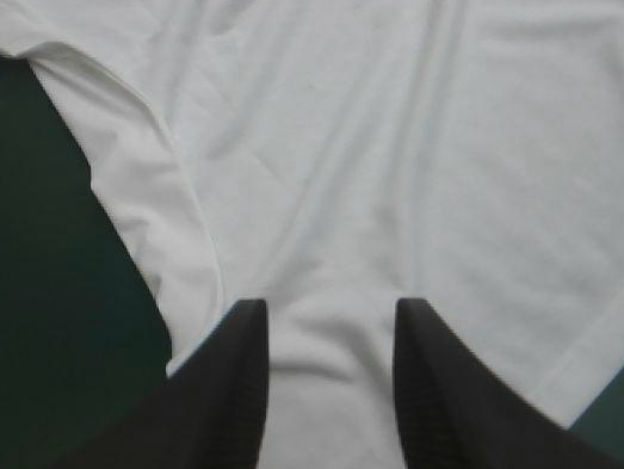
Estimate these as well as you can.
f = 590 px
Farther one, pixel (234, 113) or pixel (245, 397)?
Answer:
Pixel (234, 113) is further.
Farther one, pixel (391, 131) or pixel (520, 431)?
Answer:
Pixel (391, 131) is further.
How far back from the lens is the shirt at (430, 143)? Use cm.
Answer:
Estimated at 29.8 cm.
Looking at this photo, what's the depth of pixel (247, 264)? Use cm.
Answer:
It's about 29.2 cm away.
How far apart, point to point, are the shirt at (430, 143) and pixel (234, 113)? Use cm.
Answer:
That's roughly 10.5 cm.
